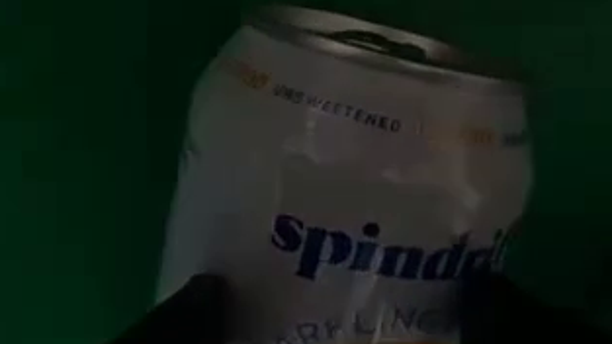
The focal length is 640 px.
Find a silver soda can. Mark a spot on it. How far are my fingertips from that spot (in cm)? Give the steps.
Where the fingertips would meet: pixel (335, 307), depth ≈ 11.0 cm
Silver soda can: pixel (356, 163), depth ≈ 9.7 cm
Ahead = object depth − fingertip depth = 9.7 − 11.0 = -1.3 cm
Right of the fingertips ≈ 0.2 cm
Down from the fingertips ≈ -2.4 cm
Distance = √(ahead² + right² + down²) = √((-1.3)² + 0.2² + (-2.4)²) = 2.7 cm
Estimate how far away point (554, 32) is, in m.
0.156
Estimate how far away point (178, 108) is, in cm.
15.1
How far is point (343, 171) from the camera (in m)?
0.098
